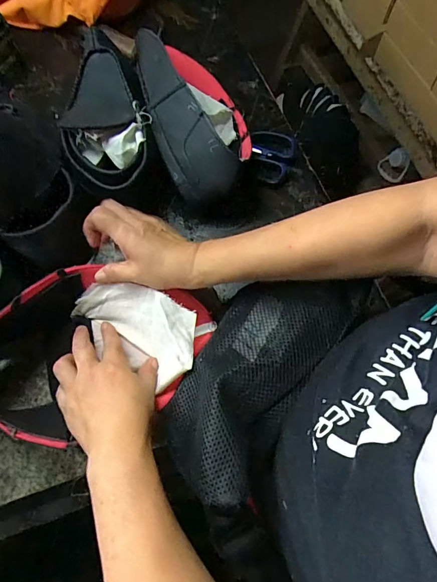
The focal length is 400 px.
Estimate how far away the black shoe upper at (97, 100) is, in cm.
52.5
